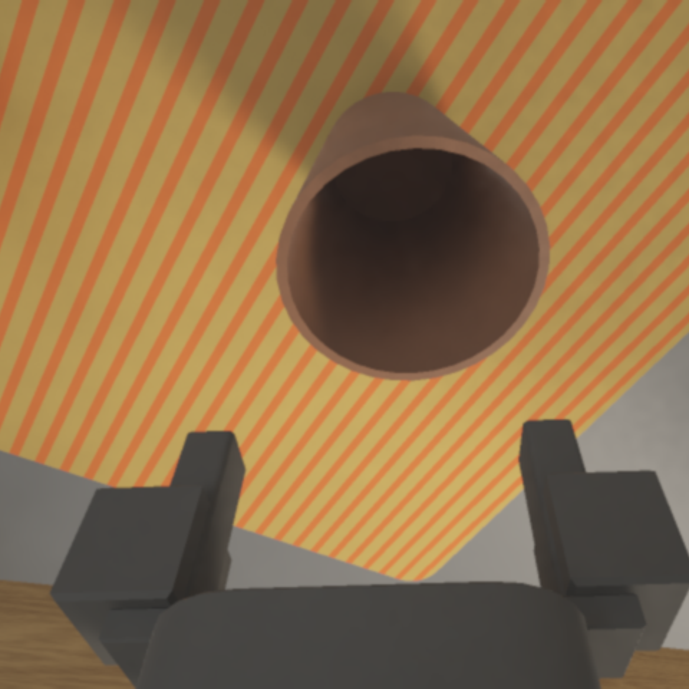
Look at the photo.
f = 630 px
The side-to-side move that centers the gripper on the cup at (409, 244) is 0.9 centimetres right.
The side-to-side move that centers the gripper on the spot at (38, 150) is 13.0 centimetres left.
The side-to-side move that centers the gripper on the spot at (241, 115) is 5.4 centimetres left.
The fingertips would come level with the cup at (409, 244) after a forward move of 11.6 centimetres.
